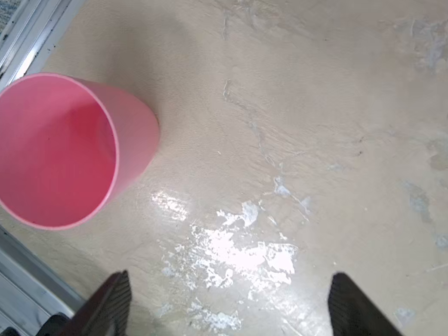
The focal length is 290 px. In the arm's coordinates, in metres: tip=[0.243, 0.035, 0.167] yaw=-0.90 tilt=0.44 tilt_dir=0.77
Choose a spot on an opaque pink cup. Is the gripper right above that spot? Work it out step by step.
Opaque pink cup: at (44, 141)
Where the gripper would land: (239, 181)
Error right in the image: about -0.135 m
Error up in the image: about 0.038 m
Image right, in the arm's axes = (cos(yaw), sin(yaw)) = (cos(-0.90), sin(-0.90)) = (0.622, -0.783)
Image up, in the arm's axes = (-sin(yaw), cos(yaw)) = (0.783, 0.622)
Move = error right * image right + error up * image up = -0.135 * (0.622, -0.783) + 0.038 * (0.783, 0.622) = (-0.054, 0.129) m
New position = tip + move = (0.243, 0.035) + (-0.054, 0.129) = (0.189, 0.164) m
Distance to move = sqrt((-0.054)^2 + 0.129^2) = 0.140 m
Lined up (within 0.02 m)? 0.140 >= 0.02, so no
